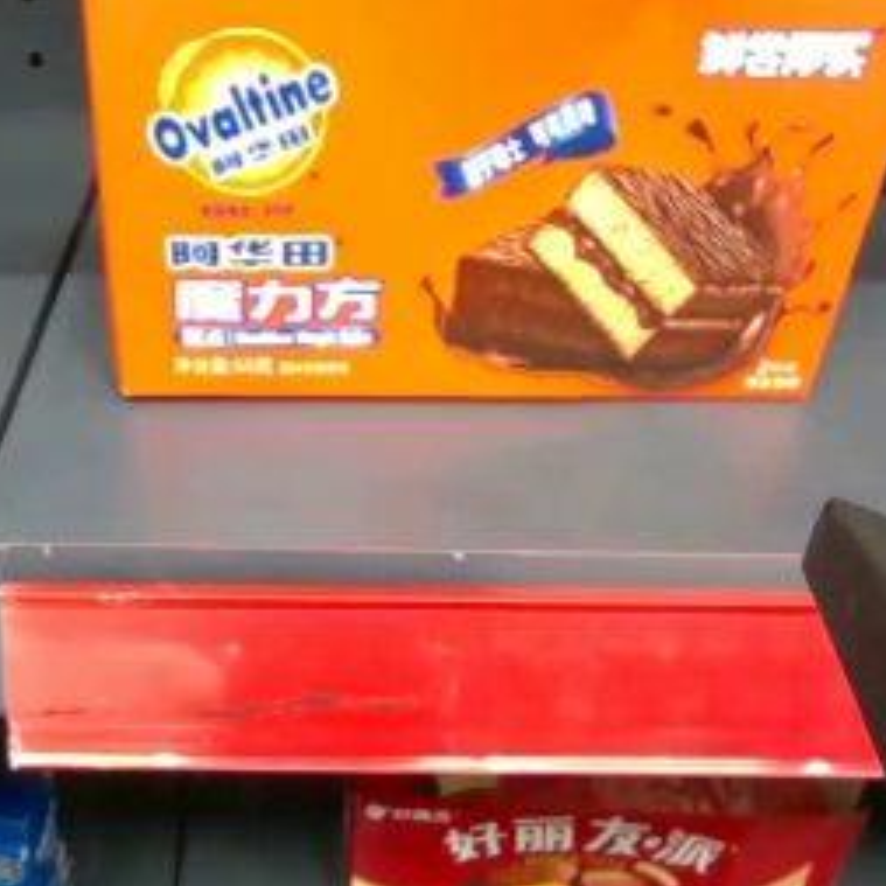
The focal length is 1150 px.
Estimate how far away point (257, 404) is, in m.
0.281
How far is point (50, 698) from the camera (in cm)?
23.9
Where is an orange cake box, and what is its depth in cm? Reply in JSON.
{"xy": [492, 159], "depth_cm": 24.3}
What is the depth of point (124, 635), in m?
0.235
